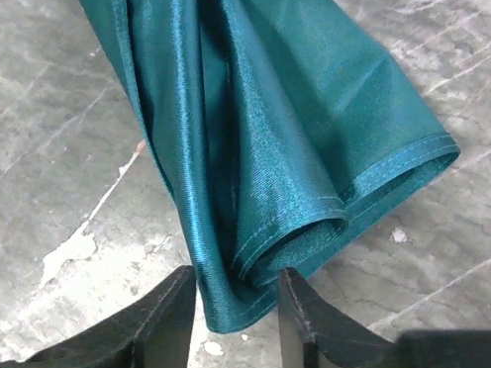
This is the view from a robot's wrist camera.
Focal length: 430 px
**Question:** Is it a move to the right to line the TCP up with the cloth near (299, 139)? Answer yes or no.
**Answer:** Yes.

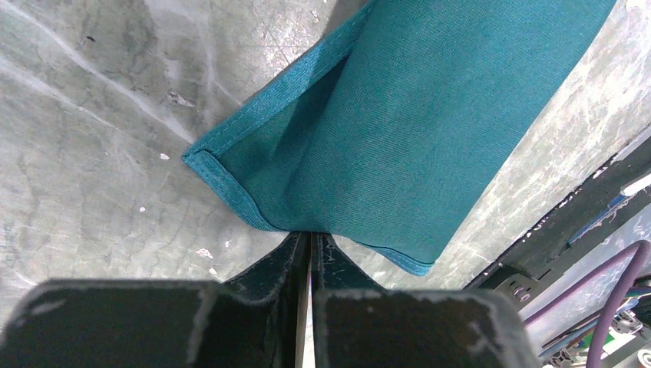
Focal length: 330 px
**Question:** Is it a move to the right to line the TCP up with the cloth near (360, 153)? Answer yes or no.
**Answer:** Yes.

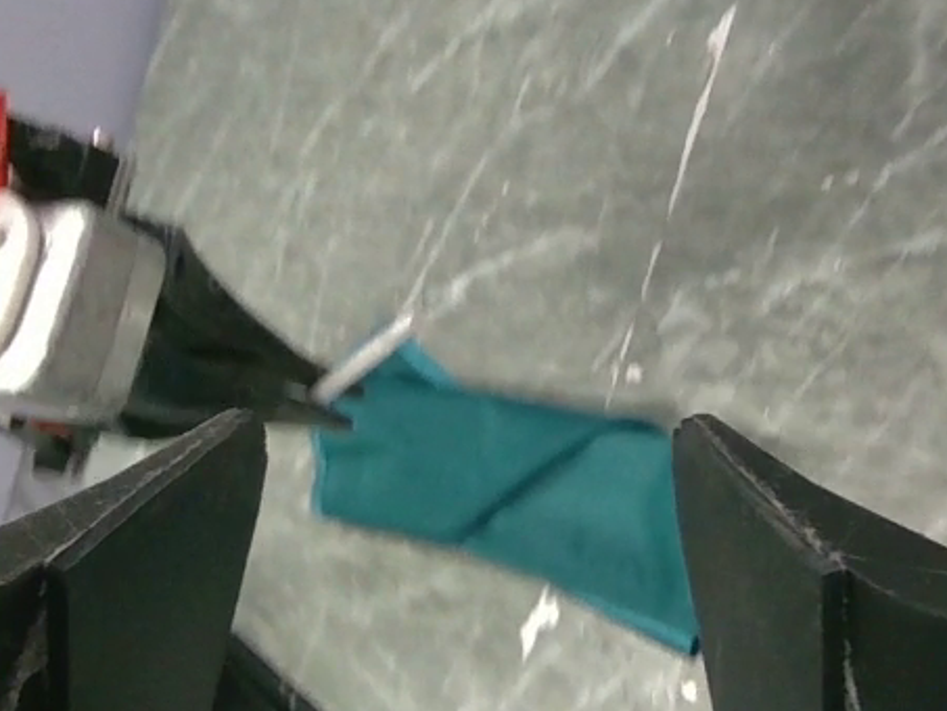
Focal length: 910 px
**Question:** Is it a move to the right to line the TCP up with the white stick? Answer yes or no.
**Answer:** No.

